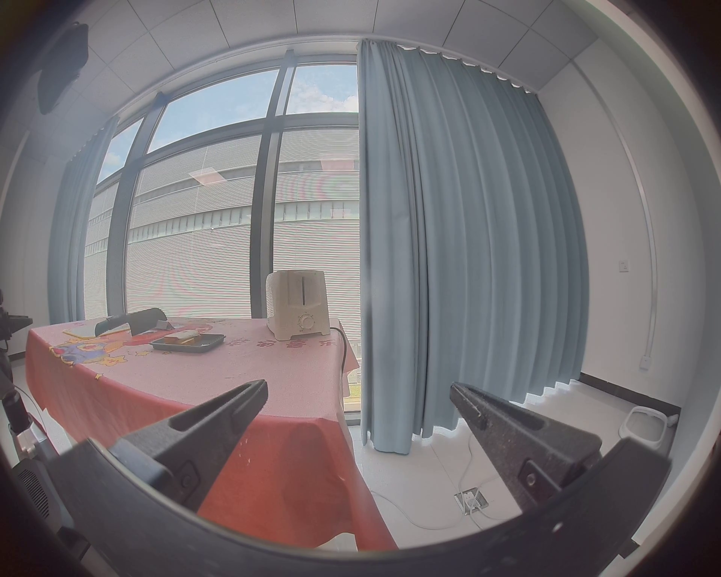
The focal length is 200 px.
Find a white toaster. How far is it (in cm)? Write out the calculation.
Pixel: (296, 299)
Opposite edges: (292, 269), (299, 334)
Size in pixels = sqrt((299 - 292)^2 + (334 - 269)^2) = 65 px
Physical size: about 15.2 cm
Depth = focal length * physical size / size in pixels = 200 * 15.2 / 65 = 46.8 cm
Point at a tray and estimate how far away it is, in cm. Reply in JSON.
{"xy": [211, 343], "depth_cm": 33.1}
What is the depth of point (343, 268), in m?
1.070
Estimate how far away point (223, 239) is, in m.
1.046
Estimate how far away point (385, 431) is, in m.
0.859
